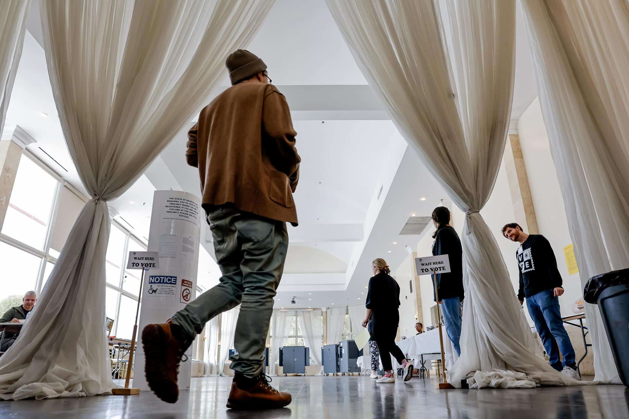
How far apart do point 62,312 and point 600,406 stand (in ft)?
8.26

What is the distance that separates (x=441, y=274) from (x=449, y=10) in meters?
2.03

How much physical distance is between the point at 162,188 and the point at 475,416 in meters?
7.85

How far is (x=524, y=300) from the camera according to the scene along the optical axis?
577 centimetres

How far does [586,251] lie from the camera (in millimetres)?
2449

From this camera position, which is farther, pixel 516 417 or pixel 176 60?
pixel 176 60

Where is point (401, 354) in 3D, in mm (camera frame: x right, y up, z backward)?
(915, -1519, -4203)

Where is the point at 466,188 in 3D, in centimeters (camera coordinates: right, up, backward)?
(102, 14, -268)

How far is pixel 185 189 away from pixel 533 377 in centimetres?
759

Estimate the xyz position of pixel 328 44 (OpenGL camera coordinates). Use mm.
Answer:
(165, 2003, -4871)

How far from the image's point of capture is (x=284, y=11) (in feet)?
14.5

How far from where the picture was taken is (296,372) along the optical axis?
18.0m

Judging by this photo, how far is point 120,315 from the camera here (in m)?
9.96

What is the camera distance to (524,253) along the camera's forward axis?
3.46 meters

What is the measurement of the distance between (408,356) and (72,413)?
25.2 feet

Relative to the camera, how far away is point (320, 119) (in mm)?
5707

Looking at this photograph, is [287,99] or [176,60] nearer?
[176,60]

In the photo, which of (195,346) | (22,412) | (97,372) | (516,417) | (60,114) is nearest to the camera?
(516,417)

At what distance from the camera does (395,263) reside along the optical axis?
13.6 meters

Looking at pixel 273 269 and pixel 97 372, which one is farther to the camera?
pixel 97 372

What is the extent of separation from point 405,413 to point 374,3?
2.81 meters

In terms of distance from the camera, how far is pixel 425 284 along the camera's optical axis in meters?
10.8

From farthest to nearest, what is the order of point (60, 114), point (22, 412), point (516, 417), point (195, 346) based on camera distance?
1. point (195, 346)
2. point (60, 114)
3. point (22, 412)
4. point (516, 417)
